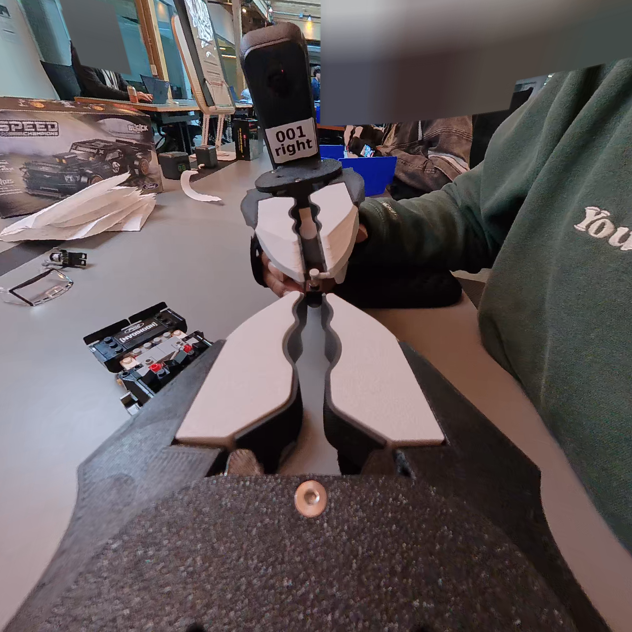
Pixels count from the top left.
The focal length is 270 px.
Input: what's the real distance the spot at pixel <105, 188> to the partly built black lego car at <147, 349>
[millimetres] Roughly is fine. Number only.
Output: 334
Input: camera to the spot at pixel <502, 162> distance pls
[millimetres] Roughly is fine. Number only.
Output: 289
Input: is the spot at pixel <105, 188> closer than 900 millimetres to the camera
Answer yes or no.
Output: Yes
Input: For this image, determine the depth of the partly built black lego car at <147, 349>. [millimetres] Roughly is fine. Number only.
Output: 207
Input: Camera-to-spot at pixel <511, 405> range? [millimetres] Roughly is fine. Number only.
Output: 223
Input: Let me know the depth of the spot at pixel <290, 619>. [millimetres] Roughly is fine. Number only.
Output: 37
